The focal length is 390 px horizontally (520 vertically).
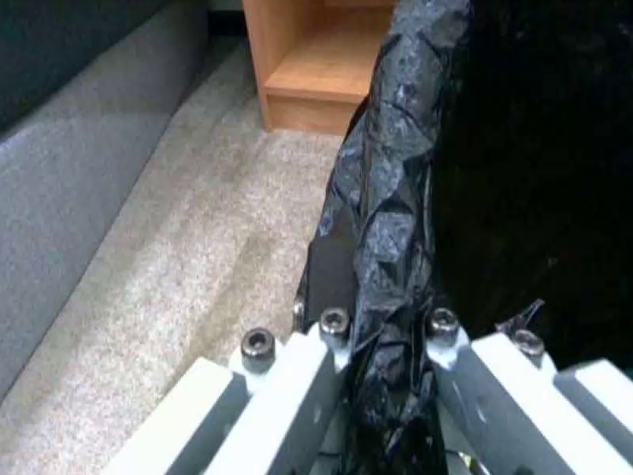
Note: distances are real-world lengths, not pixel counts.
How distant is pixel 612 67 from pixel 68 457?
0.494 metres

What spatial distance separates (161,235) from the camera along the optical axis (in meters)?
0.566

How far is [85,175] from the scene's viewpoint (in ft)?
1.733

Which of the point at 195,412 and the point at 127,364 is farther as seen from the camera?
the point at 127,364

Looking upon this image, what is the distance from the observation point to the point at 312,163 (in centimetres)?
62.5

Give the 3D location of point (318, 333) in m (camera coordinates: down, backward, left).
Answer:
(0.018, -0.097, -0.001)

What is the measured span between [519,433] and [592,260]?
210 millimetres

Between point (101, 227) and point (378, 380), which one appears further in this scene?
point (101, 227)

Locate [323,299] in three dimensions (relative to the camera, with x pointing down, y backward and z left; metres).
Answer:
(0.013, -0.104, -0.002)

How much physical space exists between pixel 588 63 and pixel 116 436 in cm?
45.1

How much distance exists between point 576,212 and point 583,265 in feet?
0.099

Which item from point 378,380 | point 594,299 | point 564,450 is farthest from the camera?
point 594,299

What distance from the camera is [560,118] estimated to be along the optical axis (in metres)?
0.195

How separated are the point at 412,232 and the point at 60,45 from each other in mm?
490

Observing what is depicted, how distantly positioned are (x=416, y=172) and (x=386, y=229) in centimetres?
1.7

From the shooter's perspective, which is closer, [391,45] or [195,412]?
[195,412]

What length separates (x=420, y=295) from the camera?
10.0 cm

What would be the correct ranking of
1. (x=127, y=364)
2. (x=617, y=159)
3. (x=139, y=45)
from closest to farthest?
(x=617, y=159) → (x=127, y=364) → (x=139, y=45)

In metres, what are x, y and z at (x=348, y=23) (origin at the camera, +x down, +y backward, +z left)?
(-0.332, -0.783, -0.067)

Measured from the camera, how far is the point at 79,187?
20.37 inches

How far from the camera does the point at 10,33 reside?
1.266 ft

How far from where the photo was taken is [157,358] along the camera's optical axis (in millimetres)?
442

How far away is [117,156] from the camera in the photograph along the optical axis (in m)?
0.596
